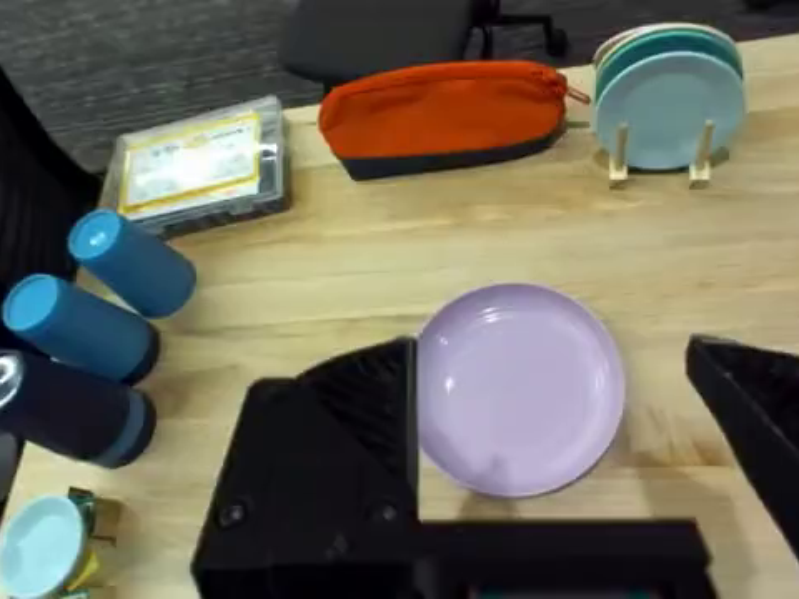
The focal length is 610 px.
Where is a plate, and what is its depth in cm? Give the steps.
Location: (520, 383)
Edge pixels: (521, 285), (521, 496)
Size in pixels = 496 - 285 = 211 px
Actual size: about 17.4 cm
Depth = focal length * actual size / size in pixels = 610 * 17.4 / 211 = 50.3 cm
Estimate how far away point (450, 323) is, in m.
0.532
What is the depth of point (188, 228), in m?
0.665
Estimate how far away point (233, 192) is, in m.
0.631
